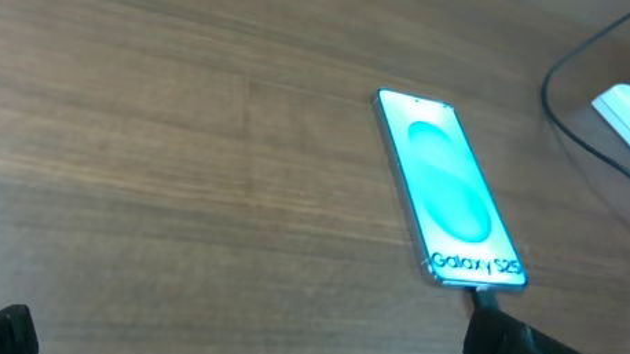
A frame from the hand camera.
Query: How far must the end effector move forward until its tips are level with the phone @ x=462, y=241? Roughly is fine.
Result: 0.14m
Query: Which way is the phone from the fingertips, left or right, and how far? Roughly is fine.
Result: right: 0.12m
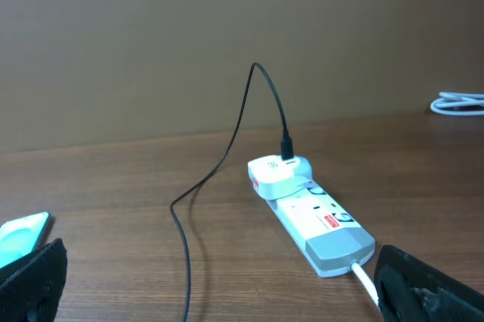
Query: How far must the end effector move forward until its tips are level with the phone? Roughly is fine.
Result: 0.24m
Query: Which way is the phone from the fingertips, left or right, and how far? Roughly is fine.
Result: left: 0.26m
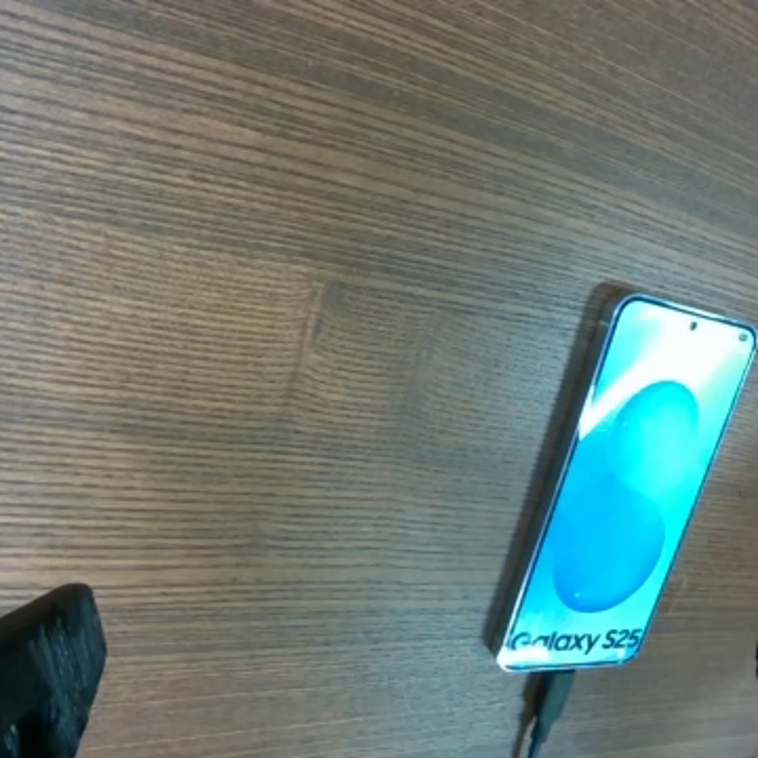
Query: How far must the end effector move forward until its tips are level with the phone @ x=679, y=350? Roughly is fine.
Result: 0.14m
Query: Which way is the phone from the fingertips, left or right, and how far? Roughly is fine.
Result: right: 0.08m
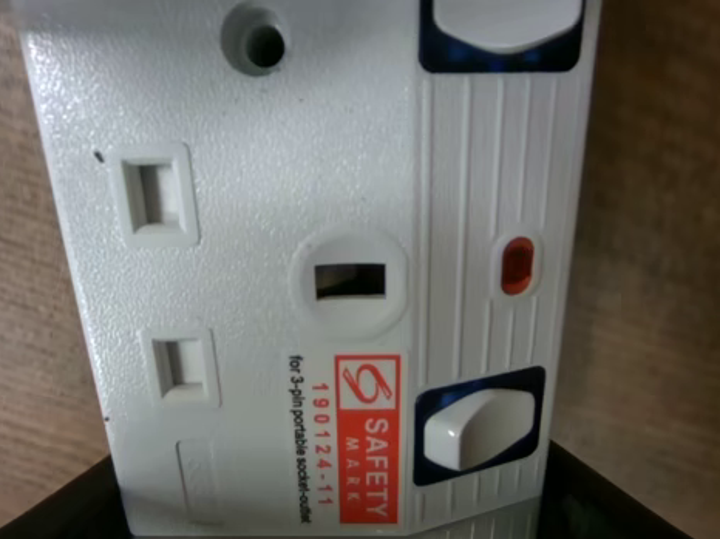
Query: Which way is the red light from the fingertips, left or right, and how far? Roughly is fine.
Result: right: 0.02m
